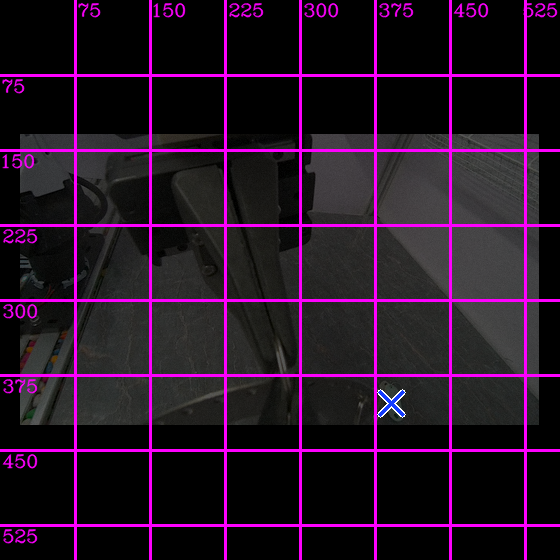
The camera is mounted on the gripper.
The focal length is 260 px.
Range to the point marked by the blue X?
38.1 centimetres
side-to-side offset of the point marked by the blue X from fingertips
Right 15.3 centimetres
